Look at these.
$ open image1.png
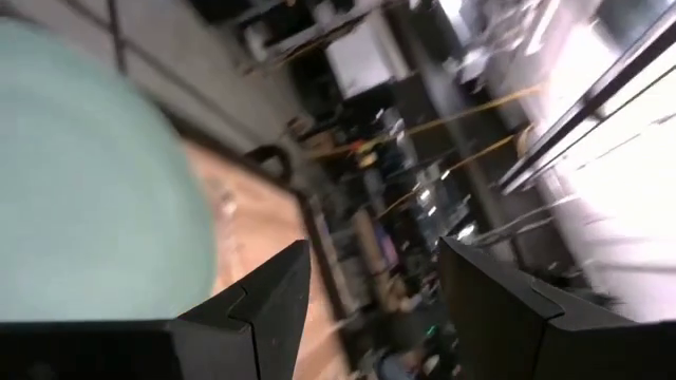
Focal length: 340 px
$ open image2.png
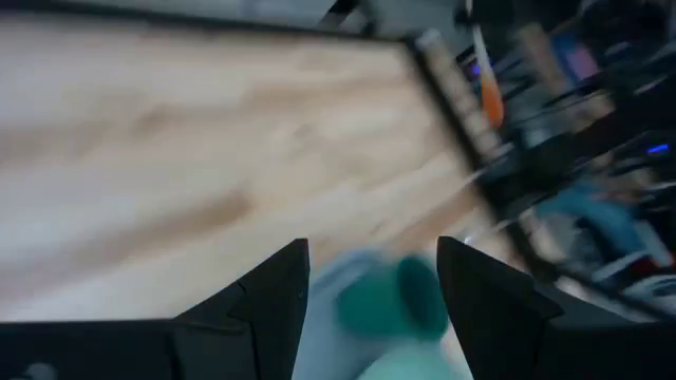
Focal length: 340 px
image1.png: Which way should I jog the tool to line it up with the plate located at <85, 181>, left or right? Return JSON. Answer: {"value": "left"}
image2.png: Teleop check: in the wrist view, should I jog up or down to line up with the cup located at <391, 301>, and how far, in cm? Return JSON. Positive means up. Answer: {"up_cm": -12.7}
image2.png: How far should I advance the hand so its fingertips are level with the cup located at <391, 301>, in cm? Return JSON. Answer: {"value_cm": 14.2}
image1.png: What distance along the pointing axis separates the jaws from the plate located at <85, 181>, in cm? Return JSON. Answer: {"value_cm": 16.3}
